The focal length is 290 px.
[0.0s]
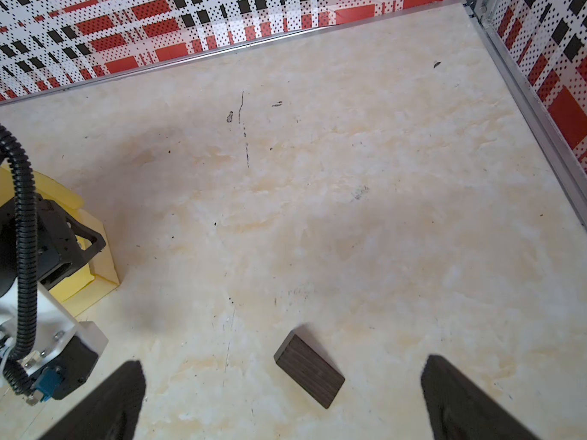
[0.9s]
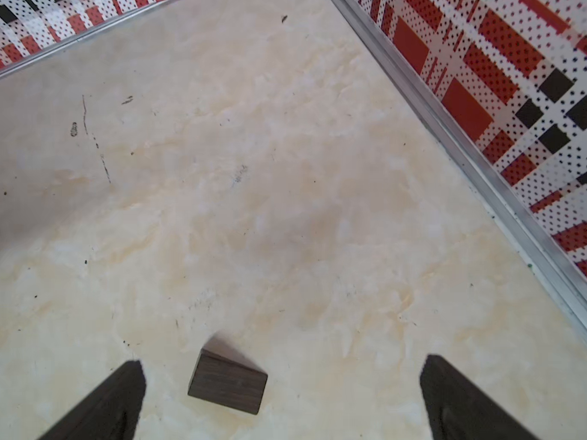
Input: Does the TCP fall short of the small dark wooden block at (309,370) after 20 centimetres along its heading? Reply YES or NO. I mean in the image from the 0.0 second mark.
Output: NO
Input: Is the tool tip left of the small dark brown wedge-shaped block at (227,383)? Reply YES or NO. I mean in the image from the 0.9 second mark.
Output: NO
